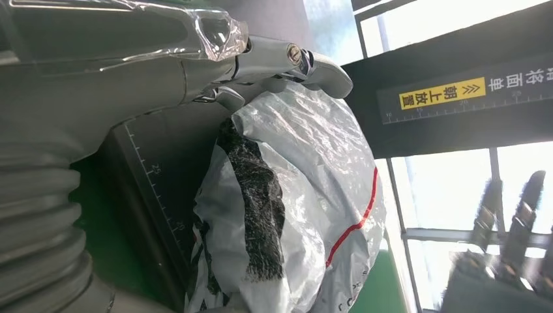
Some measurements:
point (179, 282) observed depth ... 8.5 inches
